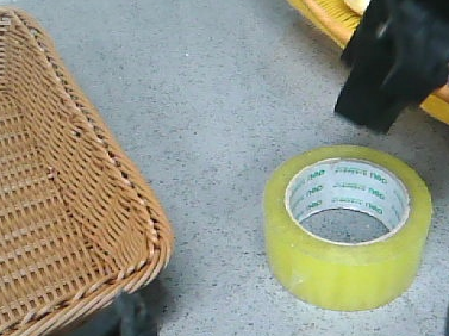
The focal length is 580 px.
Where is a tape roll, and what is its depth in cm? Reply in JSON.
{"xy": [329, 273], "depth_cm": 35.0}
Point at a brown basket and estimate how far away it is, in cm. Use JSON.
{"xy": [48, 224], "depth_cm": 40.1}
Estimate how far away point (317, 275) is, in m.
0.36
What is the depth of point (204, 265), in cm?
39.9
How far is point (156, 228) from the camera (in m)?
0.33
